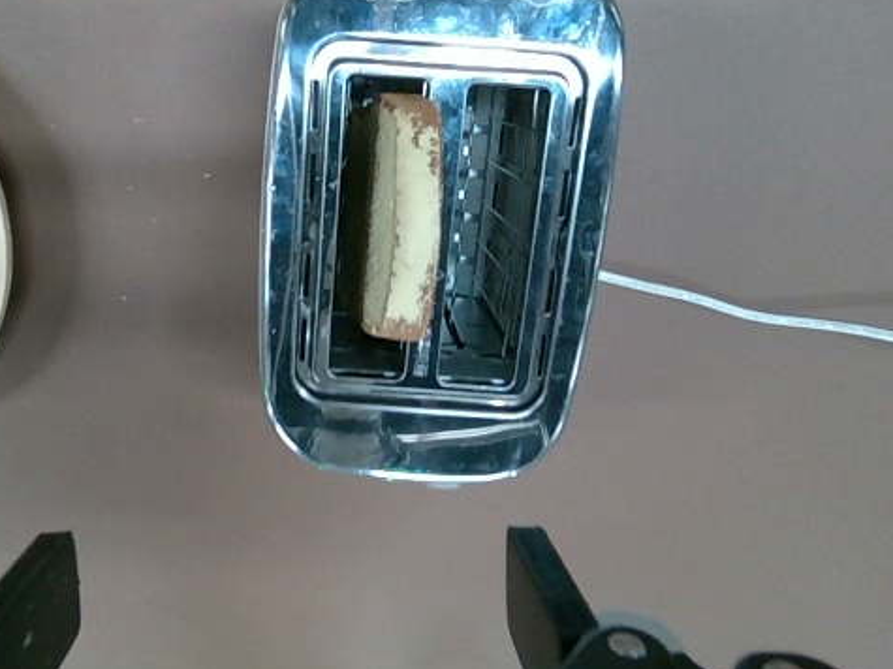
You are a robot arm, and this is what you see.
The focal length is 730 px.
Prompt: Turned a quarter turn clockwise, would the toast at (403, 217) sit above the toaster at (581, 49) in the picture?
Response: yes

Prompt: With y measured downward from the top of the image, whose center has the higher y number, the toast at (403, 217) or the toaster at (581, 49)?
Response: the toast

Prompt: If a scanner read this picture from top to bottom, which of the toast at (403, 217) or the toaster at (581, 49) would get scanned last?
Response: the toast

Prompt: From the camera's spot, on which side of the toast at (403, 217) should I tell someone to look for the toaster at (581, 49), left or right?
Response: right

